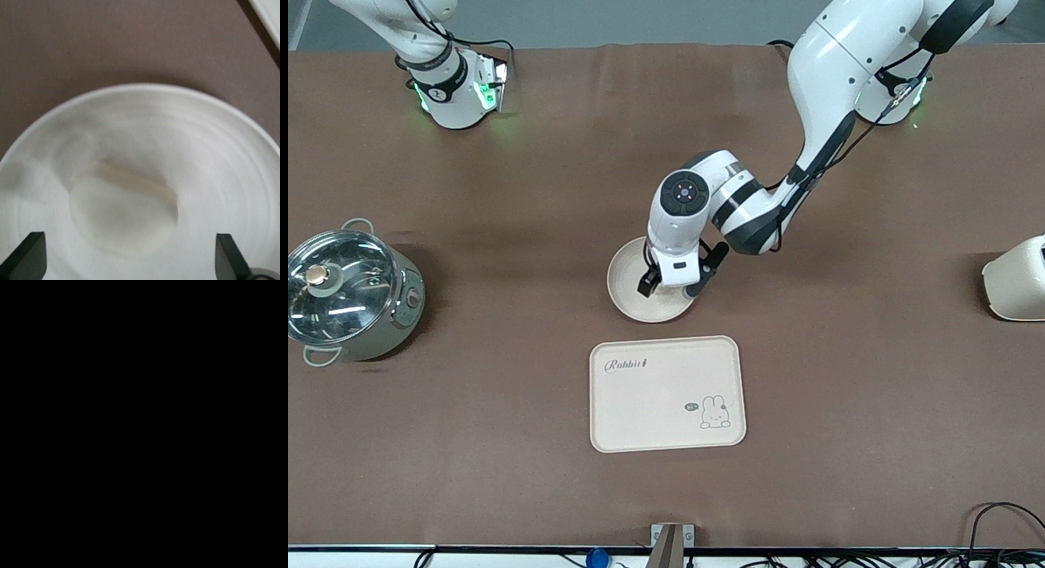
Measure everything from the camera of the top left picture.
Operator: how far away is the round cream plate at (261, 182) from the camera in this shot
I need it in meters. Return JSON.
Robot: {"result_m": 0.190}
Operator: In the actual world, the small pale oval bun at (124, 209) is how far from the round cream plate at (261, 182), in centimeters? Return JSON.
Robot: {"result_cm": 9.0}
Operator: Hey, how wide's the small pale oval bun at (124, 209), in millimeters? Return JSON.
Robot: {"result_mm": 74}
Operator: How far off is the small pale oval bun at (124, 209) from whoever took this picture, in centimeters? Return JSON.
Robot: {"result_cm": 19.5}
